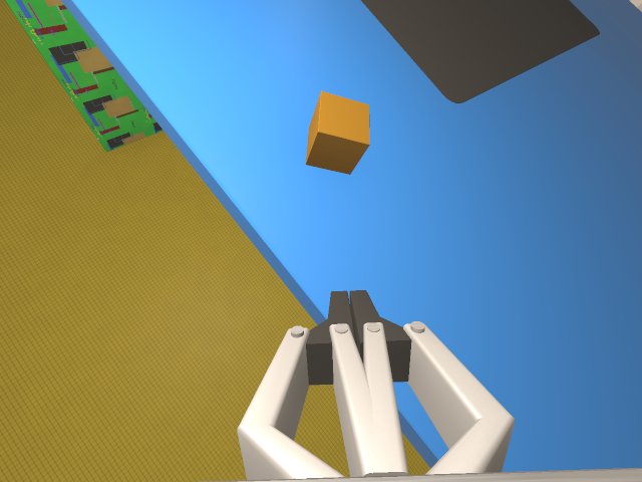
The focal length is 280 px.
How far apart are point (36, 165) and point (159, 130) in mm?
379

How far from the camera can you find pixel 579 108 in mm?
346

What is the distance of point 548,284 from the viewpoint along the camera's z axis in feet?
0.741

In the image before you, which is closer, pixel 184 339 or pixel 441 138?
pixel 441 138

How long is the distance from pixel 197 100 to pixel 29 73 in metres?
1.312

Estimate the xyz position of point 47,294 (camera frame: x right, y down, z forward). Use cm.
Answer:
(-76.0, 14.9, 76.6)

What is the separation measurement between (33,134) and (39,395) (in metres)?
0.802

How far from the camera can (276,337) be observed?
891 mm

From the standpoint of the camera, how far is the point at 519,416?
178mm

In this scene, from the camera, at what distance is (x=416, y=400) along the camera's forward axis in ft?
0.537

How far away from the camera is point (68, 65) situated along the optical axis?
682mm

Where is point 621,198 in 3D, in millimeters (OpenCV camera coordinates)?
(329, -47, 301)

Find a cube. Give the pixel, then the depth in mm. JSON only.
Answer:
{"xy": [338, 134], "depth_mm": 173}

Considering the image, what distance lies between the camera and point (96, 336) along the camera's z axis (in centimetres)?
76.4

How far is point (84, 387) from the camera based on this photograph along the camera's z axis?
2.363 feet

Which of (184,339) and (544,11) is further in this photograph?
(184,339)

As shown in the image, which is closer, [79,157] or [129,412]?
[129,412]

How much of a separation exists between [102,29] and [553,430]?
1.344 ft
